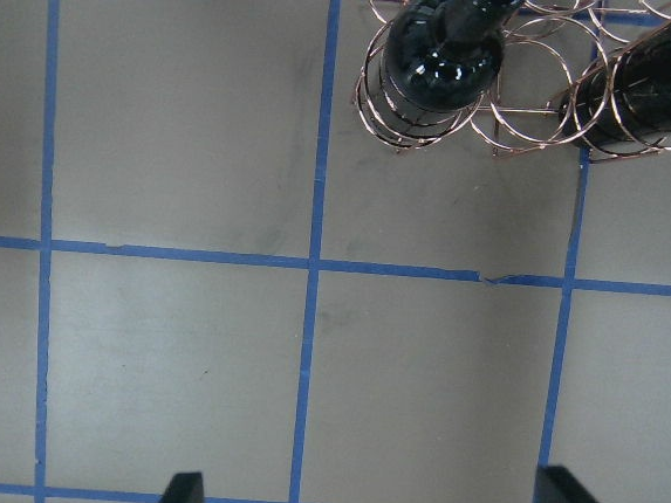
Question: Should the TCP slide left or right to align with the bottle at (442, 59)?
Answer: Right, I think.

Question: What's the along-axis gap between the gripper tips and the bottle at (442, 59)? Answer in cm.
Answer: Close to 16.2 cm.

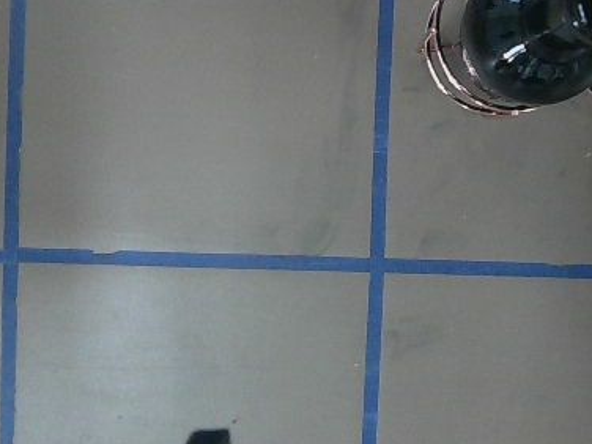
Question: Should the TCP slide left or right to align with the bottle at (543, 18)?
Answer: Right, I think.

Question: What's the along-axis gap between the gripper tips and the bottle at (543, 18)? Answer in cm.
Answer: Close to 15.3 cm.

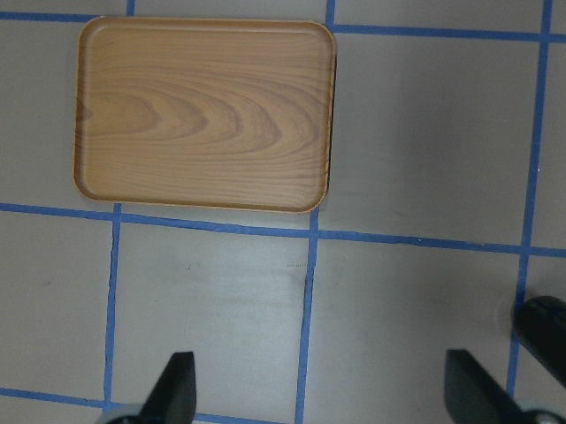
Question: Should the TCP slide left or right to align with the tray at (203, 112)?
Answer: Left, I think.

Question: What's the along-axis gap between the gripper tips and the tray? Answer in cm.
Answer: Close to 34.2 cm.

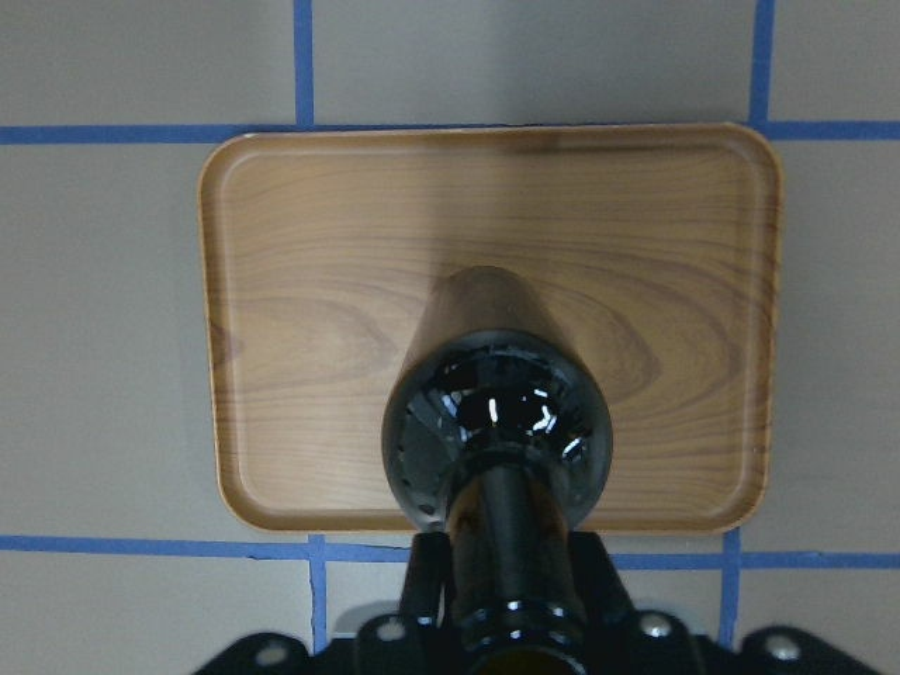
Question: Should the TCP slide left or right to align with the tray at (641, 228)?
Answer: Right, I think.

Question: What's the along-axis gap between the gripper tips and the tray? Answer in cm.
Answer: Close to 19.9 cm.

